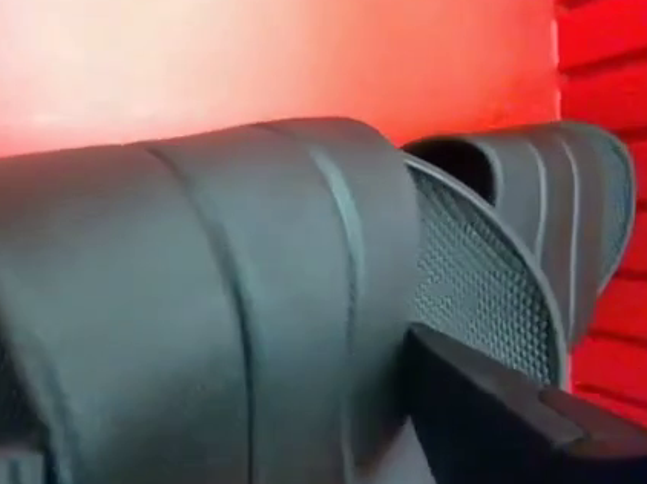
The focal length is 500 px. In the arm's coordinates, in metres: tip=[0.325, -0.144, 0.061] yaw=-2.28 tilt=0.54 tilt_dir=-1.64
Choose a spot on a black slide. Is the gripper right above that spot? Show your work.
Black slide: at (147, 360)
Where the gripper would land: (305, 339)
Offset right in the image ≈ -0.041 m
Offset up in the image ≈ 0.006 m (measured in the arm's xy plane; from this camera angle, the point appears below the landing spot)
Image right, in the arm's axes = (cos(yaw), sin(yaw)) = (cos(-2.28), sin(-2.28)) = (-0.651, -0.759)
Image up, in the arm's axes = (-sin(yaw), cos(yaw)) = (0.759, -0.651)
Move = offset right × image right + offset up × image up = -0.041 × (-0.651, -0.759) + 0.006 × (0.759, -0.651) = (0.031, 0.027) m
New position = tip + move = (0.325, -0.144) + (0.031, 0.027) = (0.356, -0.117) m
Distance to move = √(0.031² + 0.027²) = 0.041 m
Lined up (within 0.02 m)? 0.041 ≥ 0.02, so no
